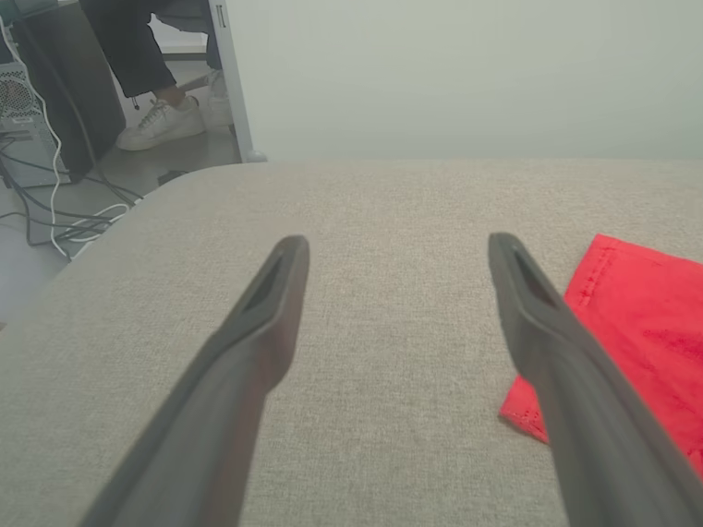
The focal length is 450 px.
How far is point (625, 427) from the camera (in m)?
0.059
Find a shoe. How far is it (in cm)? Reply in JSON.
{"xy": [170, 122], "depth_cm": 160.7}
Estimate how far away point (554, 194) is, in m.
0.435
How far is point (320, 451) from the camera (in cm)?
22.9
